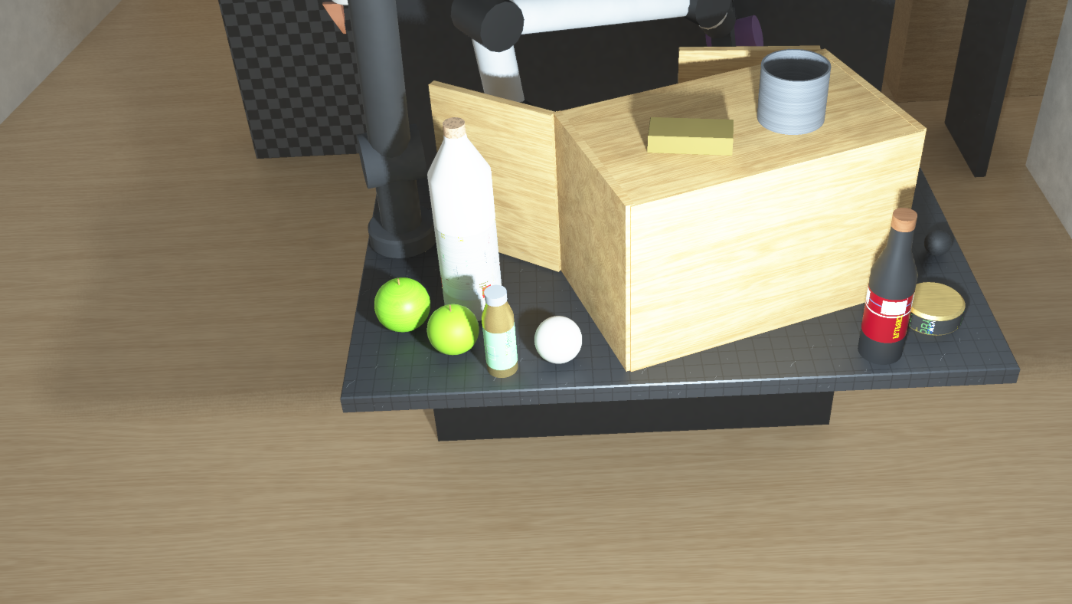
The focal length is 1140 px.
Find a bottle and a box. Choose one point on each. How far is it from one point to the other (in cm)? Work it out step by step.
Bottle: at (890, 293), depth ≈ 149.5 cm
Box: at (691, 136), depth ≈ 148.3 cm
Offset in the image plane ≈ 33.3 cm
Depth offset = 149.5 - 148.3 = 1.2 cm
Total distance = sqrt(offset in the image plane^2 + depth offset^2) = sqrt(33.3^2 + 1.2^2) = 33.3 cm
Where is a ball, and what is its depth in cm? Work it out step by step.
Location: (558, 339)
Opposite edges: (534, 339), (581, 339)
Size in pixels = 581 - 534 = 47 px
Actual size ≈ 6.4 cm
Depth = focal length * actual size / size in pixels = 1140 * 6.4 / 47 = 155.2 cm
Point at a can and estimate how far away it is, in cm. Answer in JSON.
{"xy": [936, 309], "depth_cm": 160.3}
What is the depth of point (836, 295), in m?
1.645
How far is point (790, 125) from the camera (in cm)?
151.2
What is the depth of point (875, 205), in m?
1.563
